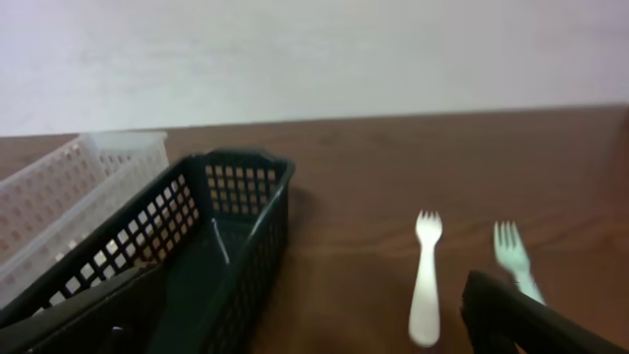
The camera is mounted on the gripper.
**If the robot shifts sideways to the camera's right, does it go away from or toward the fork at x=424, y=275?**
toward

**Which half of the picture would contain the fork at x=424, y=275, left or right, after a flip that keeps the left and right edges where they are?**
right

